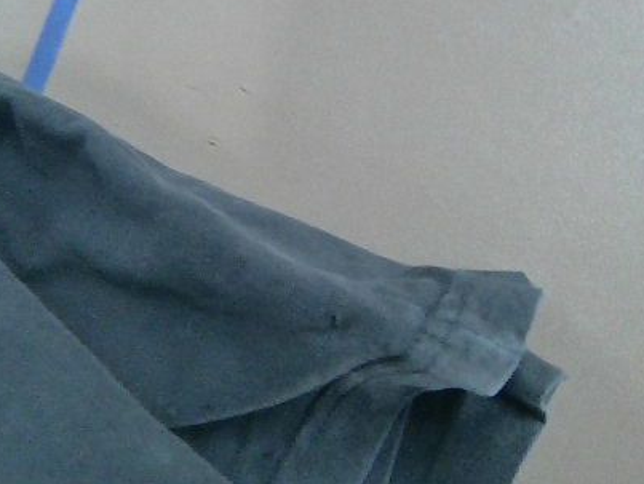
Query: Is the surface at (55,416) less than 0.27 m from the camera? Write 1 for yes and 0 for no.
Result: 1
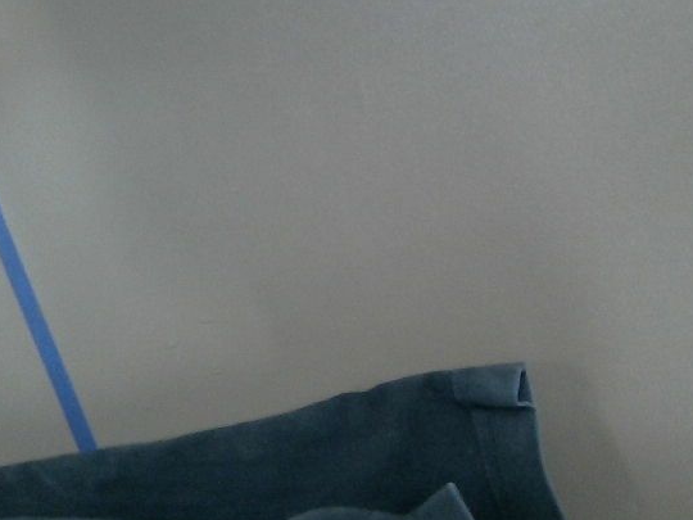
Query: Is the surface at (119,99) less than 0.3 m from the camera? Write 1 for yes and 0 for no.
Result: 1
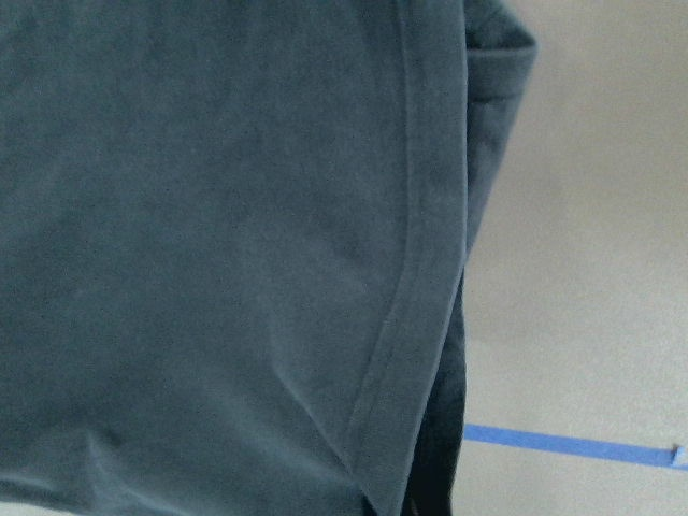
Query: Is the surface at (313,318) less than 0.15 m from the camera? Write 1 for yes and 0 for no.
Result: 0
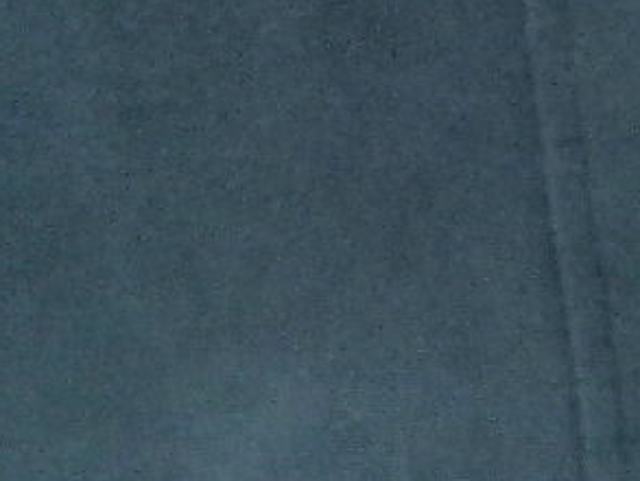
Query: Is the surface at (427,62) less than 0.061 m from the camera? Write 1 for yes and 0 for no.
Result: 0
